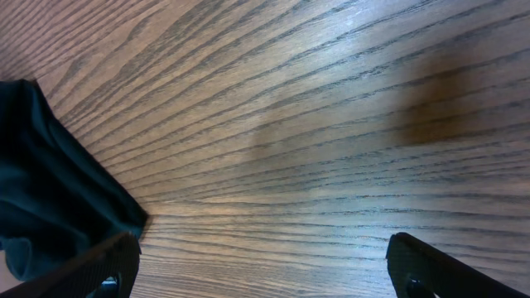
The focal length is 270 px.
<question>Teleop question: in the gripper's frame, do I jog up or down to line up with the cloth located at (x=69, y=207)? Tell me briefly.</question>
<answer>Shift down.</answer>
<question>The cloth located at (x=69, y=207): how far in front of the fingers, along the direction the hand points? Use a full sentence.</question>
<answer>Counting only the direction the gripper points, the cloth is ahead of the jaw tips by 125 mm.</answer>
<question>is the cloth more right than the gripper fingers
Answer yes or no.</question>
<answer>No</answer>
